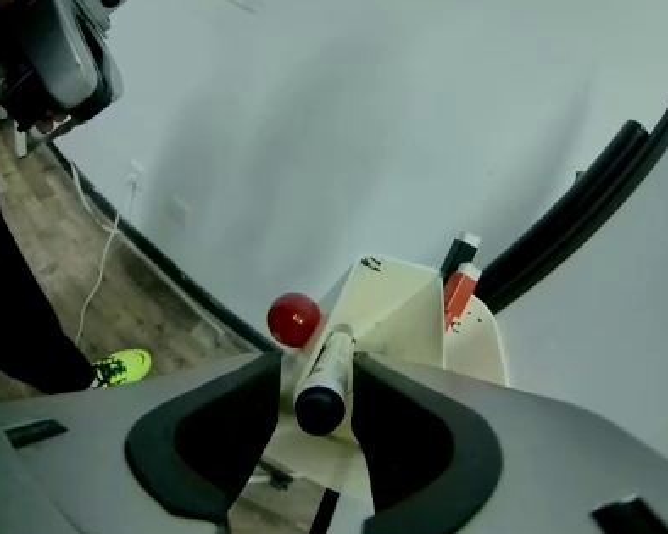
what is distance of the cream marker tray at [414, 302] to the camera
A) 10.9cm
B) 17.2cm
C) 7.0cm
B
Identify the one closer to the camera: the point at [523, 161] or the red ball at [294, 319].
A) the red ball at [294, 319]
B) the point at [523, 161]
A
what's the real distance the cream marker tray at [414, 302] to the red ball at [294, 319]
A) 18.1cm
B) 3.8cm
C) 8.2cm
C
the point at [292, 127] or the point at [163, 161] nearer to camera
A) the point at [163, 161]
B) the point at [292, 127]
B
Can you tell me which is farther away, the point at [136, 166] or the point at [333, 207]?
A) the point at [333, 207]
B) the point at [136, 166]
B
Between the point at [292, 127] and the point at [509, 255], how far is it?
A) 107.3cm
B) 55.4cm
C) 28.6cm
B
